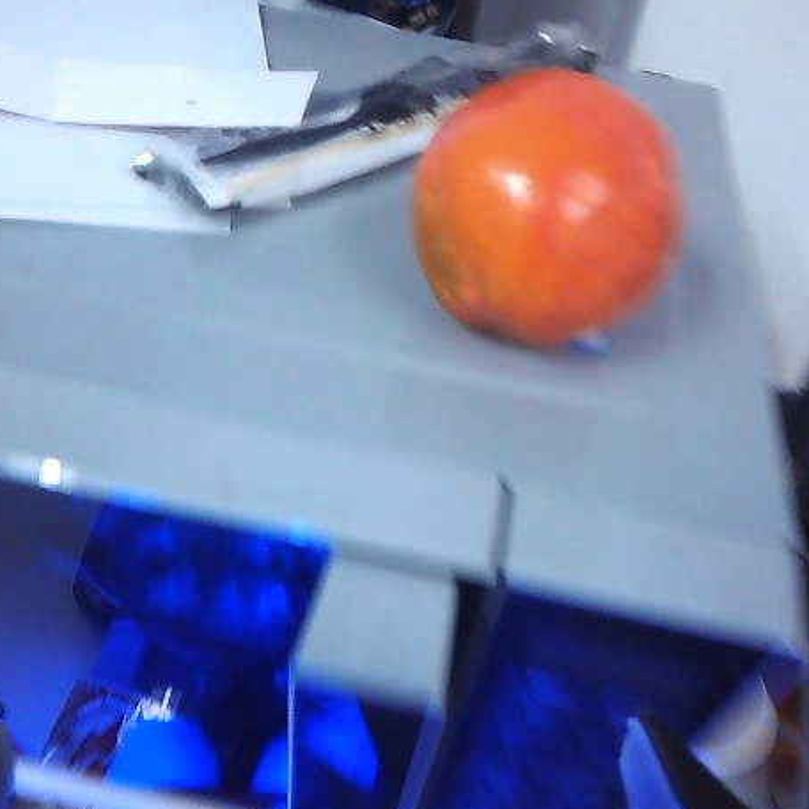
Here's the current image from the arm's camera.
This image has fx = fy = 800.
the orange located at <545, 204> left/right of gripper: right
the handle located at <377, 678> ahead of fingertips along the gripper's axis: 63 mm
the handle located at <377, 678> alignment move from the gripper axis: 3 mm right, 68 mm down
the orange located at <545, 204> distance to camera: 201 mm
